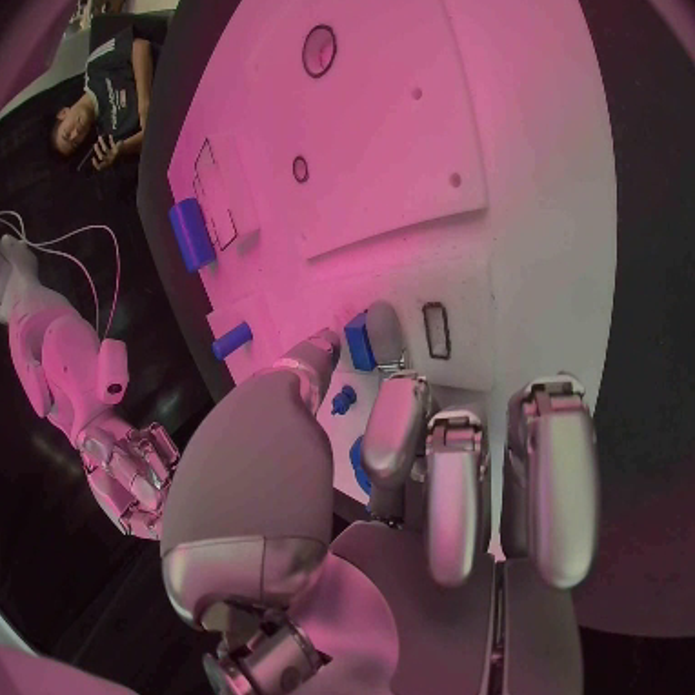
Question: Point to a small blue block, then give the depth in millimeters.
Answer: column 361, row 344, 129 millimeters

